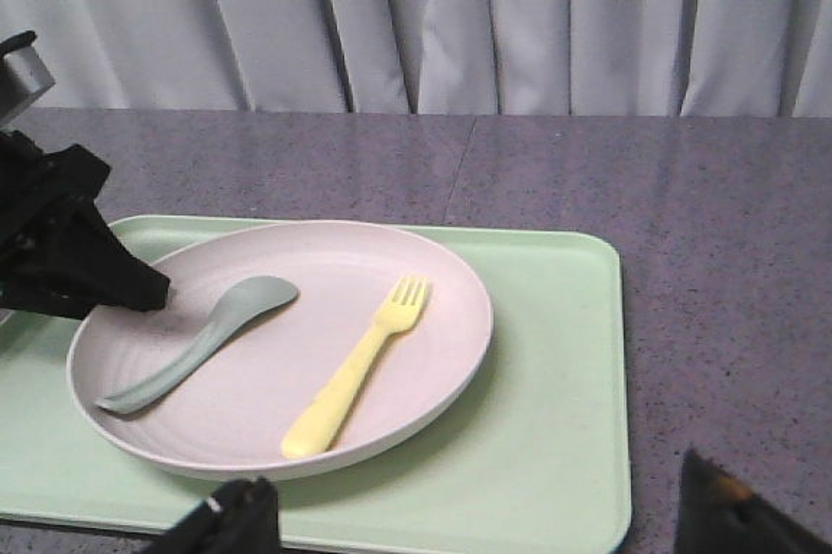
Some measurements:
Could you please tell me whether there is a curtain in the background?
Yes, there is a curtain in the background.
Report the distance the yellow fork at <358, 369> lies ahead of the fingertips along the gripper's heading. Don't use digits.
twenty-six centimetres
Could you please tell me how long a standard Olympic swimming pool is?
A standard Olympic swimming pool is 50 metres long.
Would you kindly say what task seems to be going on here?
A robot gripper seems to be handling a plate on a tray, perhaps to pick it up or set it down.
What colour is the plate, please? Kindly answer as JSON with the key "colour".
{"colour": "pink"}
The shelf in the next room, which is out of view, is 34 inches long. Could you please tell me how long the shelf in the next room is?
The shelf in the next room is 34 inches long.
